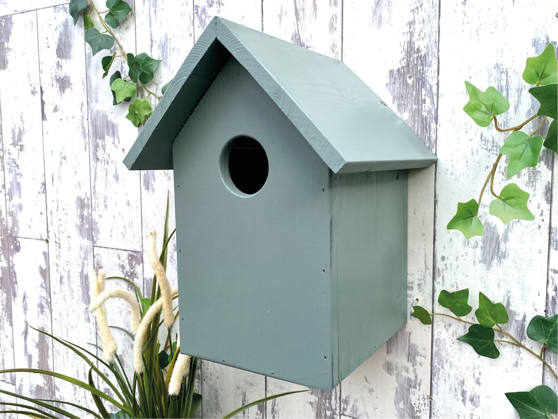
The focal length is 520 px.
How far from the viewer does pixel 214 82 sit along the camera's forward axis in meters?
0.72

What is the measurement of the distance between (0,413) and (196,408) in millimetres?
780

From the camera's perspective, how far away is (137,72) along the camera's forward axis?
43.1 inches

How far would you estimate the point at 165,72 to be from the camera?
3.57 feet

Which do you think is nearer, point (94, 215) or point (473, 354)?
point (473, 354)

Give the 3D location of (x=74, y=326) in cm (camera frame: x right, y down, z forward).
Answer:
(-51, 29, 131)

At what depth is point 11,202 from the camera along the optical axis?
1399 mm

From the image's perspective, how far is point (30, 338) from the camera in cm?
141

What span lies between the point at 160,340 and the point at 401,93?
737 millimetres

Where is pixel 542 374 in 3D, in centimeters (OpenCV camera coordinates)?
(39, 24, 77)

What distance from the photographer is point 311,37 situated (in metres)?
0.92

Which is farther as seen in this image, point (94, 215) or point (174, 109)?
point (94, 215)

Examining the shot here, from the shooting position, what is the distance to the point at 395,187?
81 centimetres

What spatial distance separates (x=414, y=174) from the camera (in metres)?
0.85

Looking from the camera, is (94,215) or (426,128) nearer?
(426,128)

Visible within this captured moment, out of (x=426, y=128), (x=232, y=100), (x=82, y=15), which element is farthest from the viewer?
(x=82, y=15)

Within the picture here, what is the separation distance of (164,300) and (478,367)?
0.52 metres

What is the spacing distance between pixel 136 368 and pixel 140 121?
50cm

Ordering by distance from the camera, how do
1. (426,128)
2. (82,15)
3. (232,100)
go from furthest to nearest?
(82,15) → (426,128) → (232,100)

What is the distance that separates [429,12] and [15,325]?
132 cm

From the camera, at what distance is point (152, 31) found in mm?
1096

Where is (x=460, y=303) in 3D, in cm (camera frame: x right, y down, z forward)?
(28, 14, 80)

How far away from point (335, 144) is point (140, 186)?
0.67 m
